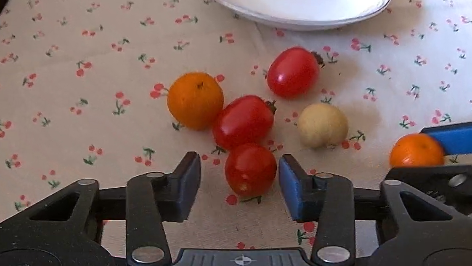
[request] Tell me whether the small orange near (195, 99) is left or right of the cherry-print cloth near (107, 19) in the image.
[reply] Right
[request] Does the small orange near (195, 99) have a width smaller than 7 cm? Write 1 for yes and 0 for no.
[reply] 1
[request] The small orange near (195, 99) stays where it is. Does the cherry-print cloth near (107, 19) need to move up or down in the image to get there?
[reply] Down
